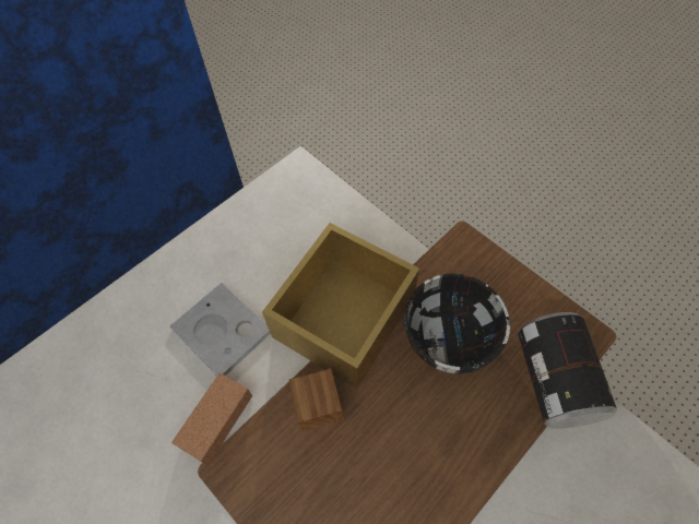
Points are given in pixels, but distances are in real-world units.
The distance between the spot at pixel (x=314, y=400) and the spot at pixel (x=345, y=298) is 15.0 centimeters.
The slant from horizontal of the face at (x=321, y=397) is 0°.
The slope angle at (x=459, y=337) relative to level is 0°.
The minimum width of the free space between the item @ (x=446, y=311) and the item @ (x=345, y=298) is 0.5 centimeters.
